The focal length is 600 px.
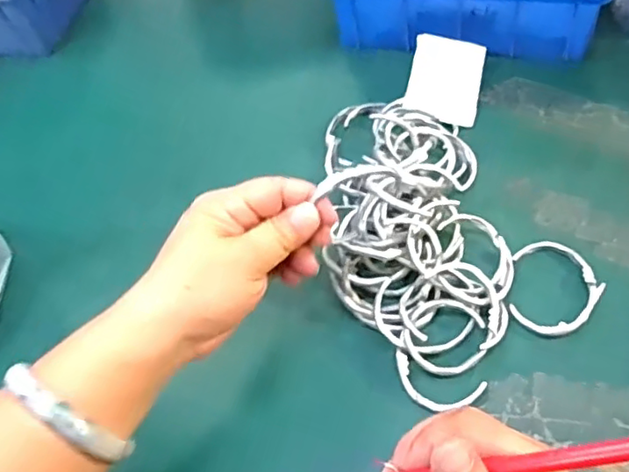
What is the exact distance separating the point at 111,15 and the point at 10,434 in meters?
0.49

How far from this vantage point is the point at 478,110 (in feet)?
1.54

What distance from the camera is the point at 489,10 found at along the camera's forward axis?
1.563ft

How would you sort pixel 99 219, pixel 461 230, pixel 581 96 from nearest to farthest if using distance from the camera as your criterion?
1. pixel 461 230
2. pixel 581 96
3. pixel 99 219

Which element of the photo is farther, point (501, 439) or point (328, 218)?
point (328, 218)

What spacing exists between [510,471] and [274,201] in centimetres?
18.1

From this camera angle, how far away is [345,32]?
537 mm

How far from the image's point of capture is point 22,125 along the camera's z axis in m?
0.58

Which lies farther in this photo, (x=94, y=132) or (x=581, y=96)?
(x=94, y=132)

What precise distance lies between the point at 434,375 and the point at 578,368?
0.288 feet

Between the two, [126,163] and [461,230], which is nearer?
[461,230]

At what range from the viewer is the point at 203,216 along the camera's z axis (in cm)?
32.2

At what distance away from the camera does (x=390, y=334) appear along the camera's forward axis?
367 mm

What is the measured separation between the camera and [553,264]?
1.255ft

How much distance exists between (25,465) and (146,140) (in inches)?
13.15

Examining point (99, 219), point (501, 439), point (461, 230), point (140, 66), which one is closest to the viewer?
point (501, 439)

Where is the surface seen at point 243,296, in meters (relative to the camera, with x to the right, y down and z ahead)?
(-0.035, 0.031, 0.322)

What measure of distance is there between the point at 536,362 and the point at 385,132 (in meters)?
0.19

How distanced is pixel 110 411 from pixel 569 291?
27.3 cm

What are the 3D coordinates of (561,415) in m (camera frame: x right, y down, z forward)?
(0.145, 0.105, 0.335)

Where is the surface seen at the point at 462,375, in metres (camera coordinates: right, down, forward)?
(0.091, 0.085, 0.356)

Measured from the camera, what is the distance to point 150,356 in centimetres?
30.5

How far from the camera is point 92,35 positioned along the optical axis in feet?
2.09
